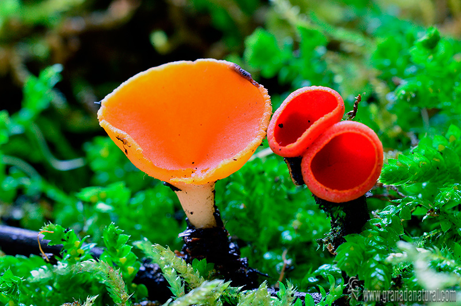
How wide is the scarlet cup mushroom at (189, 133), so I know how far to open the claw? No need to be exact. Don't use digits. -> twenty-eight millimetres
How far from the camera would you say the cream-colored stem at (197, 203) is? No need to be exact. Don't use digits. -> ninety-two millimetres
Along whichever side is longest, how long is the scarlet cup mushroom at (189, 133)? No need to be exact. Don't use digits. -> thirty-nine millimetres
